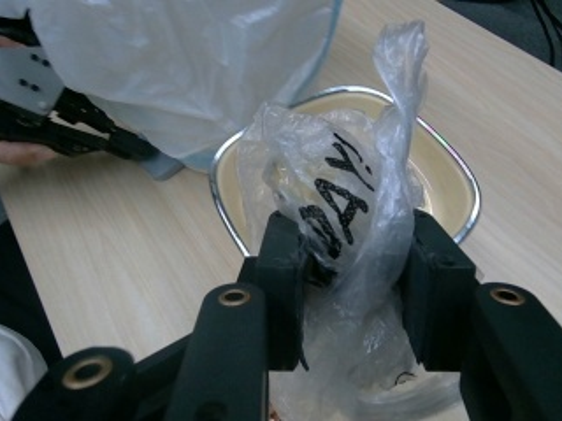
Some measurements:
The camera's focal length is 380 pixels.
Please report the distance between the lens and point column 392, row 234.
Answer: 8.5cm
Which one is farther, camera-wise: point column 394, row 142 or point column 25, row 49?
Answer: point column 25, row 49
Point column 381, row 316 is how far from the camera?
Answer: 9.2cm
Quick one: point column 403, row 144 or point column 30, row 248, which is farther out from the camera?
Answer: point column 30, row 248
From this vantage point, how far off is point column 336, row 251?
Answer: 8.9cm
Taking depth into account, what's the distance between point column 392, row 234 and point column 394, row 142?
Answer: 2.3cm
